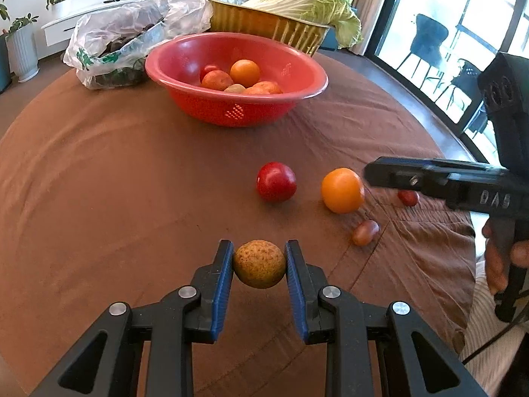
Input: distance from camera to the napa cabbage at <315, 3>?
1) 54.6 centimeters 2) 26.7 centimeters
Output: 2)
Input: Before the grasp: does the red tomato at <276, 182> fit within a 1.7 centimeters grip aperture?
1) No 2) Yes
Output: 1)
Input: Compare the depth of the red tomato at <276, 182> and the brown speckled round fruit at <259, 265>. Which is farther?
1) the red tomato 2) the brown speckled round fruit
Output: 1)
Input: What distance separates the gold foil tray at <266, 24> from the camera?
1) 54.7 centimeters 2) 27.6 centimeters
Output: 2)
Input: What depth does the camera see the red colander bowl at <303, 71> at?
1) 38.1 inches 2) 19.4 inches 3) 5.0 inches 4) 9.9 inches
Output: 4)
